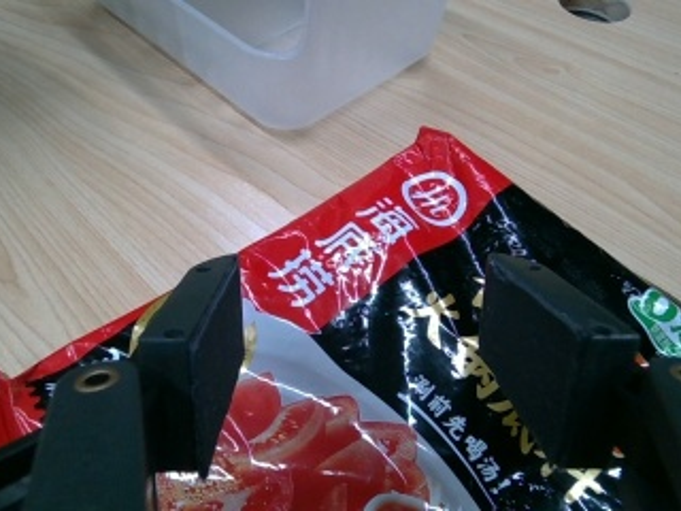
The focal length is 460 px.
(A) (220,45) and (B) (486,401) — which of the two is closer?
(B) (486,401)

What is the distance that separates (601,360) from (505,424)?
0.079 metres

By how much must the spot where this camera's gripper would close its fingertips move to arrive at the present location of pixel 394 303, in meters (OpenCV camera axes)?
(0.014, 0.010, 0.044)

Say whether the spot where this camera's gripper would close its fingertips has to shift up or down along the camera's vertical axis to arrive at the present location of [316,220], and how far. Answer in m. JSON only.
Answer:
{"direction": "up", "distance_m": 0.019}

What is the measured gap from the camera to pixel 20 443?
6.2cm

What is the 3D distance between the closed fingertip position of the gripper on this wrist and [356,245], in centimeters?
5.4

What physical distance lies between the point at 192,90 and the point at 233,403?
0.649 feet

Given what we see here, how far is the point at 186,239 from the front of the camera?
0.205 metres

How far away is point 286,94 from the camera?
220 mm

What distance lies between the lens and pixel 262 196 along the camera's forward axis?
22.1 cm

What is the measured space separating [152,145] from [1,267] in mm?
91

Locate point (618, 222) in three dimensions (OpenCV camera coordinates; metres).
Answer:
(0.131, -0.016, 0.223)

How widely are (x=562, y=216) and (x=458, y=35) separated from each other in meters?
0.157

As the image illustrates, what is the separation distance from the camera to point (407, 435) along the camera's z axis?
0.142m

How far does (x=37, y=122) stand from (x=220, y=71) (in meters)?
0.106

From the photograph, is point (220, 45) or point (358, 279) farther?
point (220, 45)

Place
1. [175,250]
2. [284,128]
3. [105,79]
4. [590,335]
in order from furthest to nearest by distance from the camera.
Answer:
[105,79] > [284,128] > [175,250] > [590,335]

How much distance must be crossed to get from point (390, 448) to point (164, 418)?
88 mm

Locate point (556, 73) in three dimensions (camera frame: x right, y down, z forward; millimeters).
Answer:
(133, -112, 289)

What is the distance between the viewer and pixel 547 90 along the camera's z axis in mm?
279

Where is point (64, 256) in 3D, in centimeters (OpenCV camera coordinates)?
(-12.0, 0.0, 19.7)

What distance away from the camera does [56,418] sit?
0.057 m

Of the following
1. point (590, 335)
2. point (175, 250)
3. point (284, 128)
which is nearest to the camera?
point (590, 335)

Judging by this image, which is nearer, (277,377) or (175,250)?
(277,377)

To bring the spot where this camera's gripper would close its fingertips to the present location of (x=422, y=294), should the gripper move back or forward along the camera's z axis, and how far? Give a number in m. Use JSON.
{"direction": "forward", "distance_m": 0.045}

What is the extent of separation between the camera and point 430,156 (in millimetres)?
195

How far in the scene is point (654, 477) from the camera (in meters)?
0.062
